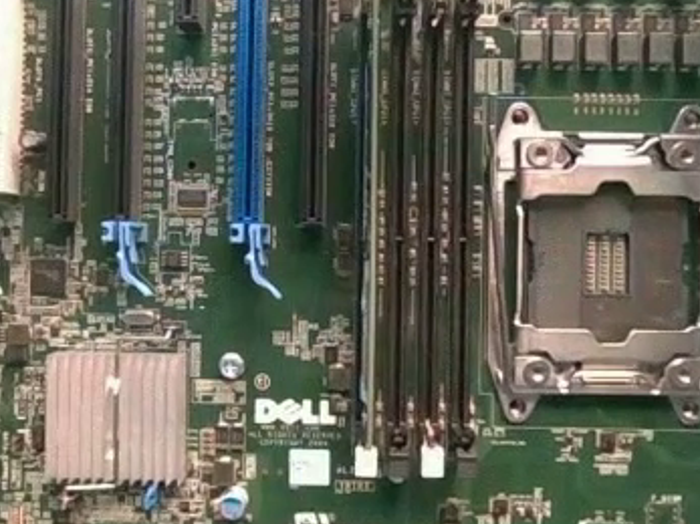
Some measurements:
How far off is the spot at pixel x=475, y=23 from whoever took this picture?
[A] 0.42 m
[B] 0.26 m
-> [B] 0.26 m
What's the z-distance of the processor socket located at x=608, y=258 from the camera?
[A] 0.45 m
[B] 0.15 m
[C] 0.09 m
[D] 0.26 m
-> [D] 0.26 m
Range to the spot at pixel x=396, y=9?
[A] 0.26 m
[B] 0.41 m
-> [A] 0.26 m
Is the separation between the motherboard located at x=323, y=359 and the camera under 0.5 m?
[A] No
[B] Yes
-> [B] Yes
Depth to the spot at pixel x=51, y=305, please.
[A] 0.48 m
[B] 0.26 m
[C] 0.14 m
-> [B] 0.26 m
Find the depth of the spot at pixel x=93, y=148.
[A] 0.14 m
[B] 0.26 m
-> [B] 0.26 m
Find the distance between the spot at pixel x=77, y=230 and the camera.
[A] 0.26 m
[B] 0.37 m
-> [A] 0.26 m
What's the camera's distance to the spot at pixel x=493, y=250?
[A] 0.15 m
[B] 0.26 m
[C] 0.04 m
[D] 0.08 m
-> [B] 0.26 m
